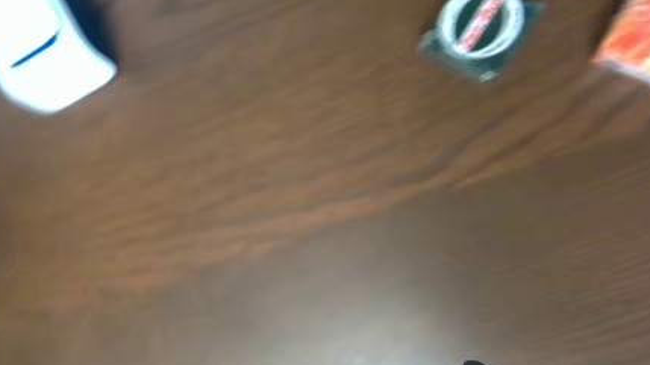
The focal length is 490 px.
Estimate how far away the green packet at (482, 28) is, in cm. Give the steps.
True size ≈ 6.4 cm
Endpoints: (444, 4), (516, 49)
Size in the image = √((516 − 444)² + (49 − 4)²) = 85 px
Depth = focal length × true size ÷ size in the image = 490 × 6.4 ÷ 85 = 36.9 cm
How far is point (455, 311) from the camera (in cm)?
40.4
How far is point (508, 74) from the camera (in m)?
0.388
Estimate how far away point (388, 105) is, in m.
0.414
